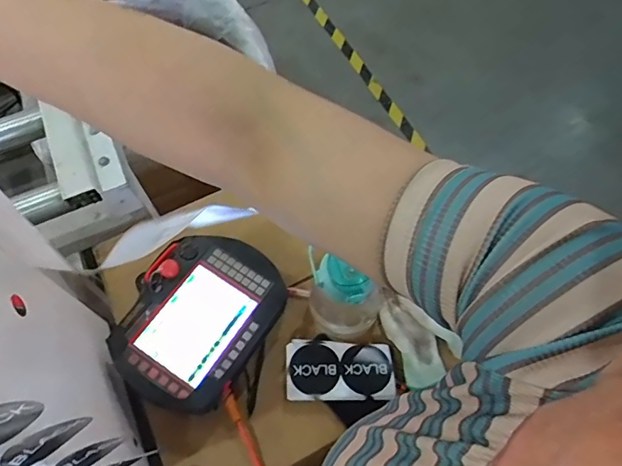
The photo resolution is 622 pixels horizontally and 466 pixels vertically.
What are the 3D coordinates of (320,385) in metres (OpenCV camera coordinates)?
(0.015, 0.244, 0.771)

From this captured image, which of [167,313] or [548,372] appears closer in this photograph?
[548,372]

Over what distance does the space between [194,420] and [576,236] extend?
71.1 cm

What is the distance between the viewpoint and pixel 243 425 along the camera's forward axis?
749 millimetres

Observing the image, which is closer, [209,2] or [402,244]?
[402,244]

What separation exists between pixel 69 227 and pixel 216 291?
44.0 centimetres

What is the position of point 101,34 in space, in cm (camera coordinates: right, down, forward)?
(-11.0, -10.5, 25.4)

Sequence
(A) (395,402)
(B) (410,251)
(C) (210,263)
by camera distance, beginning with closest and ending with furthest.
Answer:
1. (B) (410,251)
2. (A) (395,402)
3. (C) (210,263)

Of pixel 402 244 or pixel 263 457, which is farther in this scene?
pixel 263 457

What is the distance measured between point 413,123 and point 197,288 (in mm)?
1234

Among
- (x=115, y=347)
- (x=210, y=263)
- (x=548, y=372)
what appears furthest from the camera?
(x=210, y=263)

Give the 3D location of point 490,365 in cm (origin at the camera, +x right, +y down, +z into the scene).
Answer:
(7.7, 5.7, 20.6)

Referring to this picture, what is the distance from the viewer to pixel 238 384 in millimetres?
787

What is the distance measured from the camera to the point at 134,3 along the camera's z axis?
138.2 centimetres

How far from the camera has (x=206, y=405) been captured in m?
0.74

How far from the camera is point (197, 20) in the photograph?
136.6cm

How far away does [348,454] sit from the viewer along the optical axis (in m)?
0.31

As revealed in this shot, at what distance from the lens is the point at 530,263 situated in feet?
0.64

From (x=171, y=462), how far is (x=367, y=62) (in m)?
1.74

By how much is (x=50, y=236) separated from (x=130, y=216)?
6.86 inches

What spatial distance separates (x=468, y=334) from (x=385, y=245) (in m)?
0.06

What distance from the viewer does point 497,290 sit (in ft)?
0.66

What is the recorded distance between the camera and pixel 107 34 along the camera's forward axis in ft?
0.83
